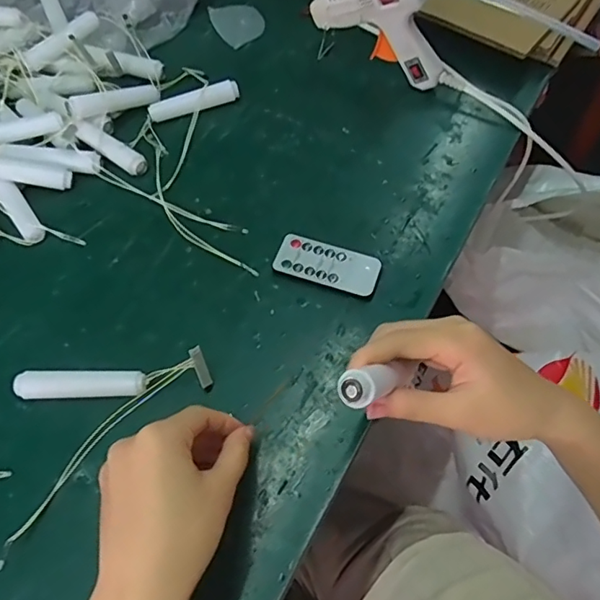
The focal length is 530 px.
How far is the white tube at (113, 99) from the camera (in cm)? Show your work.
Edges: (68, 109), (160, 94)
Actual size across the line of sight ≈ 8.9 cm
Size in pixels = √((160 - 68)² + (109 - 94)²) = 93 px
Depth = focal length × actual size / size in pixels = 530 × 8.9 / 93 = 50.7 cm
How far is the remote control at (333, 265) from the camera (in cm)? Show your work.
Edges: (278, 250), (377, 279)
Actual size across the line of sight ≈ 8.4 cm
Size in pixels = √((377 - 278)² + (279 - 250)²) = 103 px
Depth = focal length × actual size / size in pixels = 530 × 8.4 / 103 = 43.2 cm
